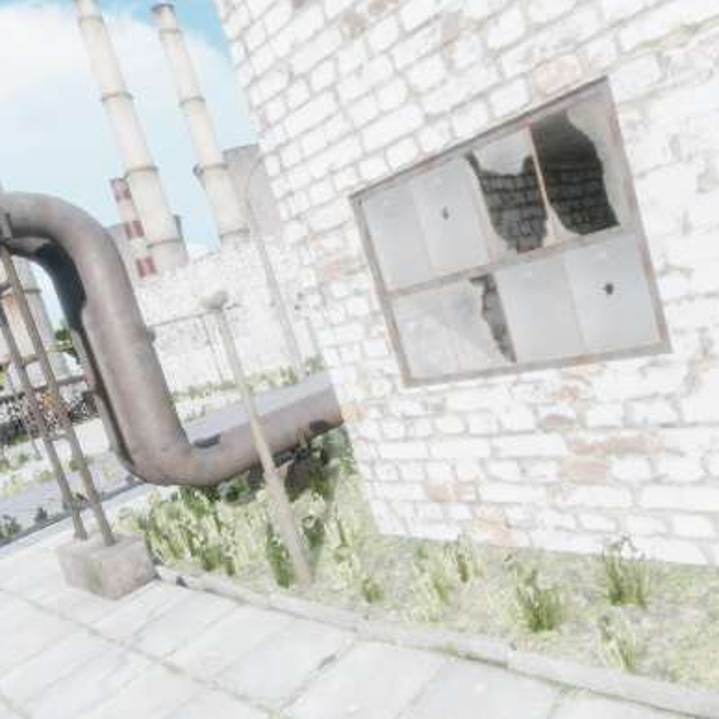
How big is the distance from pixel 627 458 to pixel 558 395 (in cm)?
78

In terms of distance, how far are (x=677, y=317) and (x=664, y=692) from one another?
2.51 m

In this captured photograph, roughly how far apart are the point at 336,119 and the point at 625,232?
318 centimetres

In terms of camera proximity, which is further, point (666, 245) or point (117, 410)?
point (117, 410)

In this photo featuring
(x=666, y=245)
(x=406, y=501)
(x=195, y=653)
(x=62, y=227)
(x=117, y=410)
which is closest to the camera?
(x=666, y=245)

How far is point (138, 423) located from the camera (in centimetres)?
877

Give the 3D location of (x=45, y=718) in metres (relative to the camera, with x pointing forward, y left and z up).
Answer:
(5.80, 2.80, -3.26)

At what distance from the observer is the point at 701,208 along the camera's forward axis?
3883mm

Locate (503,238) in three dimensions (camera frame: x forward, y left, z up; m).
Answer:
(9.62, -2.42, 2.02)

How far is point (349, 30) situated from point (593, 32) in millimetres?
2458

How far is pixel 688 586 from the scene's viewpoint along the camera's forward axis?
4.38 meters

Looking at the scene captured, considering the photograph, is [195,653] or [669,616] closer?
[669,616]

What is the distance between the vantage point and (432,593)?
211 inches

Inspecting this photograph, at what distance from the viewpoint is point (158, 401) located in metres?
8.80

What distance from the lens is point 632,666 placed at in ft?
12.5

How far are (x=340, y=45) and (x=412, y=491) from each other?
4.73 meters

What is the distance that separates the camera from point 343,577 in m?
6.35

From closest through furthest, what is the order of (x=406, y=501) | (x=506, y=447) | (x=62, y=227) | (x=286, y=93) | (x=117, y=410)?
(x=506, y=447), (x=286, y=93), (x=406, y=501), (x=62, y=227), (x=117, y=410)

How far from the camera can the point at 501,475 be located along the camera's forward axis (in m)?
5.79

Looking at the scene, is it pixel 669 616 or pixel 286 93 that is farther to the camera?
pixel 286 93

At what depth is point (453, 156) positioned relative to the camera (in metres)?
5.23

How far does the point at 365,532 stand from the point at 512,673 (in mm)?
3597

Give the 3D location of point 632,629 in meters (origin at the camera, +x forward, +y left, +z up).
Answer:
(3.82, -1.85, -1.82)
